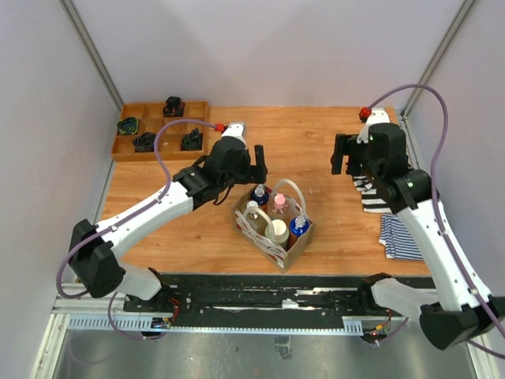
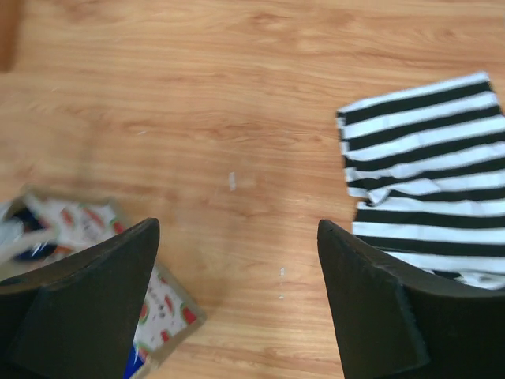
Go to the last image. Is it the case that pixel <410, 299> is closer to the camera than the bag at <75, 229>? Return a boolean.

true

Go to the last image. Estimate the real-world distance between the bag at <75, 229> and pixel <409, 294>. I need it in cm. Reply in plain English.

I'd say 34.1 centimetres.

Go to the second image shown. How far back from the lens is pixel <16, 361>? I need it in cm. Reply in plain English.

Estimated at 6.3 centimetres.

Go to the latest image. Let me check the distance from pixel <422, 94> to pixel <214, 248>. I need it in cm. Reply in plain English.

About 36.2 centimetres apart.

